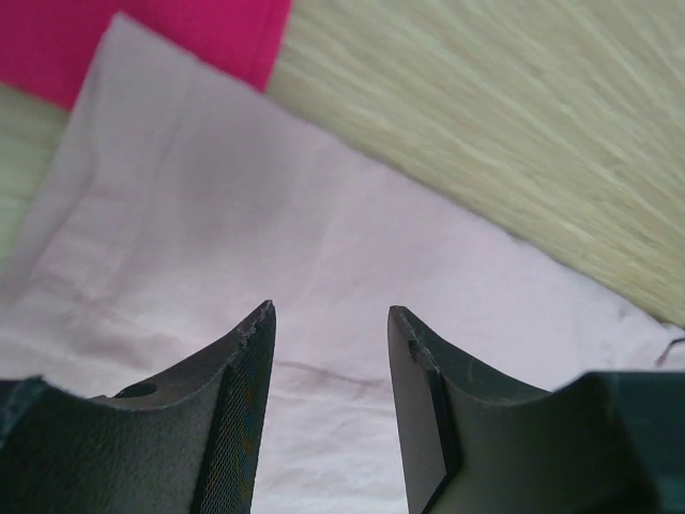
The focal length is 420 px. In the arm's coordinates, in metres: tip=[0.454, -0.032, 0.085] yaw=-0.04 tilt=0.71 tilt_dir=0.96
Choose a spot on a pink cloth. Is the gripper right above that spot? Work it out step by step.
Pink cloth: pixel (48, 36)
Where the gripper would land: (277, 259)
Gap right in the picture ≈ -0.078 m
Gap up in the picture ≈ 0.090 m
Picture right, in the arm's axes = (cos(yaw), sin(yaw)) = (cos(-0.04), sin(-0.04)) = (0.999, -0.040)
Picture up, in the arm's axes = (-sin(yaw), cos(yaw)) = (0.040, 0.999)
Move = gap right × picture right + gap up × picture up = -0.078 × (0.999, -0.040) + 0.090 × (0.040, 0.999) = (-0.074, 0.093) m
Goal = tip + move = (0.454, -0.032) + (-0.074, 0.093) = (0.380, 0.061) m
Distance to move = √((-0.074)² + 0.093²) = 0.119 m
Lined up (within 0.02 m)? 0.119 ≥ 0.02, so no
